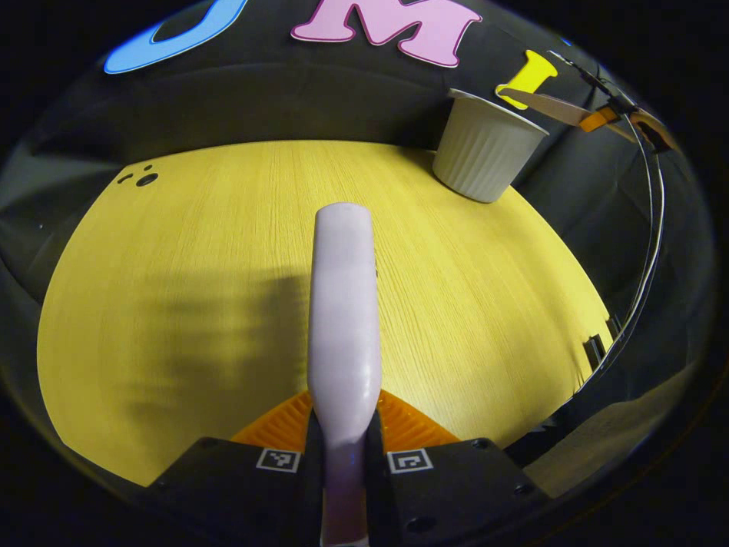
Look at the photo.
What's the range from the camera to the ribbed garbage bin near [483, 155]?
38.1 centimetres
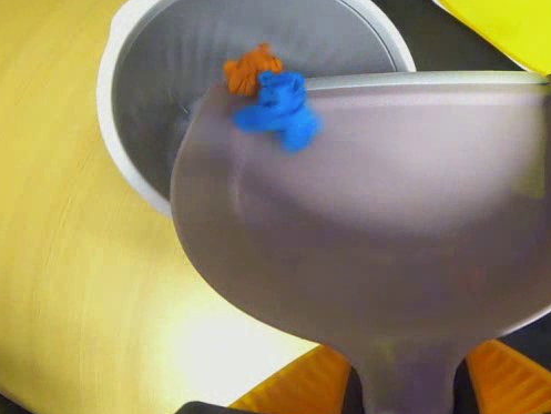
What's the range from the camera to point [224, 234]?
17.0 centimetres
